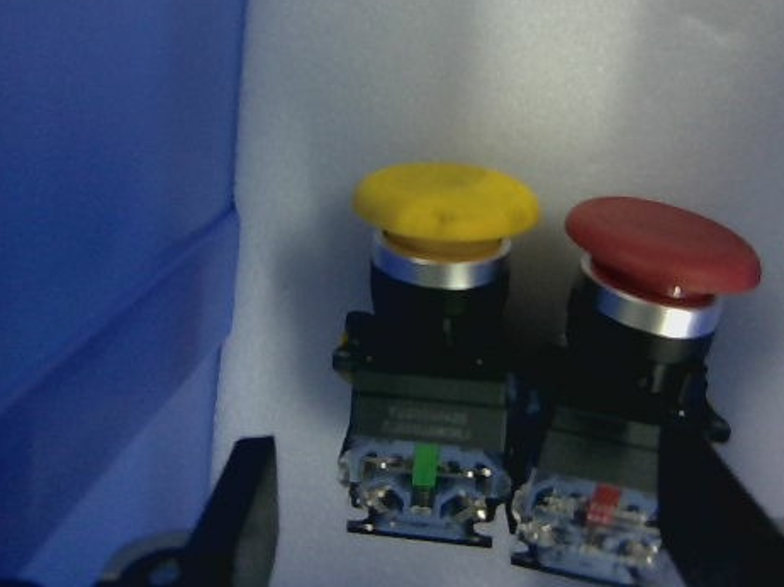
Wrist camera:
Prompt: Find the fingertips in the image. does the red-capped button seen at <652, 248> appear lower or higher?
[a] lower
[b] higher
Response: [b]

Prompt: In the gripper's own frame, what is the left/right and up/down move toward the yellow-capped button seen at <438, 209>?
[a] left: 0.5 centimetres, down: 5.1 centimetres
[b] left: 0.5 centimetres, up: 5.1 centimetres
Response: [b]

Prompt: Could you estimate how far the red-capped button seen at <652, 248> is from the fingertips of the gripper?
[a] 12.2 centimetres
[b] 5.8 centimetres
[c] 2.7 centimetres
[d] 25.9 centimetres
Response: [b]

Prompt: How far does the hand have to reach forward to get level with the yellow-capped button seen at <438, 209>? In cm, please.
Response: 0.7 centimetres

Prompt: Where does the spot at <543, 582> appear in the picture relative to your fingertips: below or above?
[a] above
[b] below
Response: [b]

